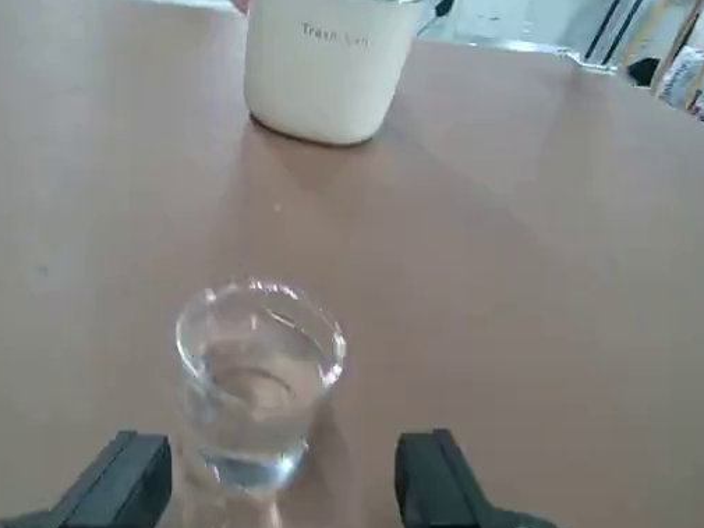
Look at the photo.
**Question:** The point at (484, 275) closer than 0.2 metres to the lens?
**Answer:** no

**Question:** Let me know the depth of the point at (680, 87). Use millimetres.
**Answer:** Around 3000 millimetres.

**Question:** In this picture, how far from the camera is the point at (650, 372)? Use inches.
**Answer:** Maybe 13 inches.

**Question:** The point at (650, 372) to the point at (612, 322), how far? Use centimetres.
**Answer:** About 4 centimetres apart.

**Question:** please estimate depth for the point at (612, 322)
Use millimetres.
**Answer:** Approximately 358 millimetres.

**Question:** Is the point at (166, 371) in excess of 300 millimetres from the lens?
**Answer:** no

